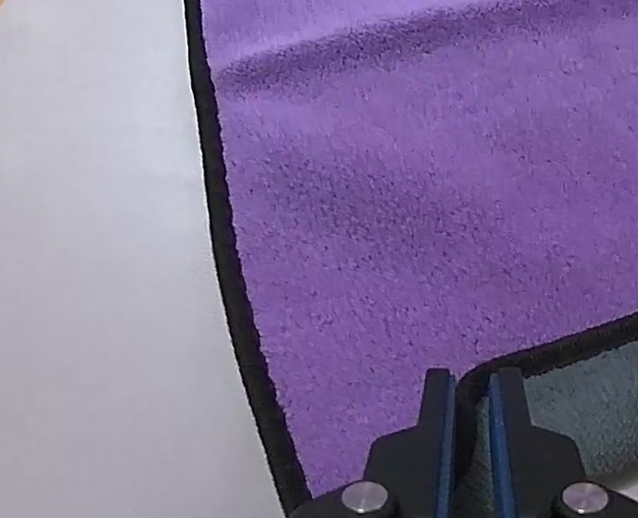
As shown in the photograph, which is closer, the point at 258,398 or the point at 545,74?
the point at 258,398

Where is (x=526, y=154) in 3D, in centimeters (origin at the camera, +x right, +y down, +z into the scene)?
(6.6, -3.4, 17.3)

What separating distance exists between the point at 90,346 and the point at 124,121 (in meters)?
0.080

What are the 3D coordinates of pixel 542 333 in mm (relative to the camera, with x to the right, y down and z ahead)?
(63, 22, 153)

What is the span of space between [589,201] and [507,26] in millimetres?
76

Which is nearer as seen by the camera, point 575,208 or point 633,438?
point 633,438

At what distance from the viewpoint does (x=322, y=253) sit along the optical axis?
0.552 feet

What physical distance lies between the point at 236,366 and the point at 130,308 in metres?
0.040

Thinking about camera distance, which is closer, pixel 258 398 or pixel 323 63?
pixel 258 398

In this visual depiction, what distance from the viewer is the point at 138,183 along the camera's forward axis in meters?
0.187

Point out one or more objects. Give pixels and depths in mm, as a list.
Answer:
- towel (465, 59): 187 mm

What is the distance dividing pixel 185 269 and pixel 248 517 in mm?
76

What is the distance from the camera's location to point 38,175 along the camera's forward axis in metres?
0.194

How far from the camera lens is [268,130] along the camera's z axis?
0.183m

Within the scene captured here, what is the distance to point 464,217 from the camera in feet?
0.547

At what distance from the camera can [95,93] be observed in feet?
0.668

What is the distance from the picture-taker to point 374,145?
6.97 inches

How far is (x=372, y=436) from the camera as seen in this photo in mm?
149
